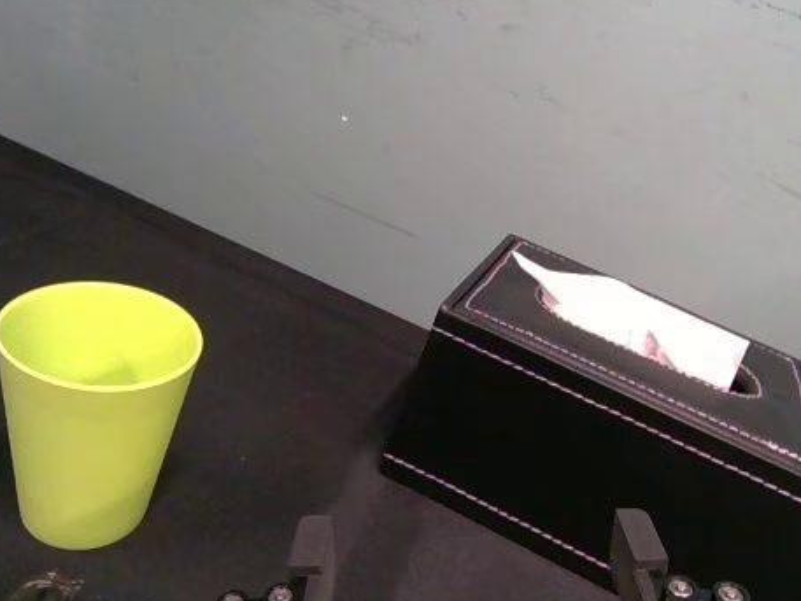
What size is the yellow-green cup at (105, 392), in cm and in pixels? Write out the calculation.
Real span: about 9.3 cm
Endpoints: (90, 283), (126, 532)
Span in the image = sqrt((126 - 90)^2 + (532 - 283)^2) = 252 px
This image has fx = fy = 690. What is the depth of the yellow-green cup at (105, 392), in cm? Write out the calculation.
Depth = focal length * real span / span in the image = 690 * 9.3 / 252 = 25.5 cm
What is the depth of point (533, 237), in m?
0.694
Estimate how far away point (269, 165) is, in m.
0.761
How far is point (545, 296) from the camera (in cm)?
33.4
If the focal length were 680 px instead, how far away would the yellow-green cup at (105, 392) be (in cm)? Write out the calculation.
Depth = focal length * real span / span in the image = 680 * 9.3 / 252 = 25.1 cm
